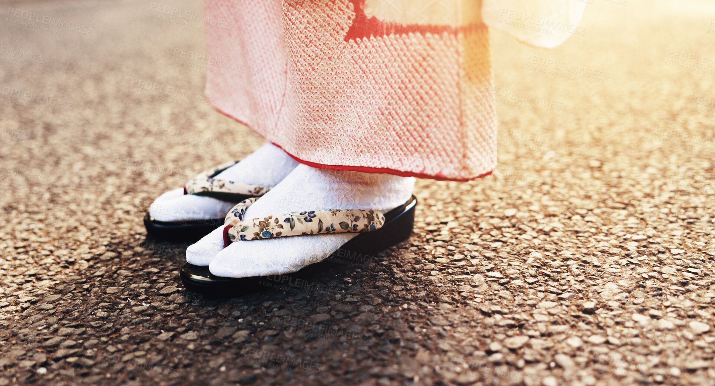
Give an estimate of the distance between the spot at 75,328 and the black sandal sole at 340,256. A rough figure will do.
~24 centimetres
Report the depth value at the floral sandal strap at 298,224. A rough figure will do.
~63 centimetres
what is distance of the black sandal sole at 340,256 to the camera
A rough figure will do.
~67 centimetres
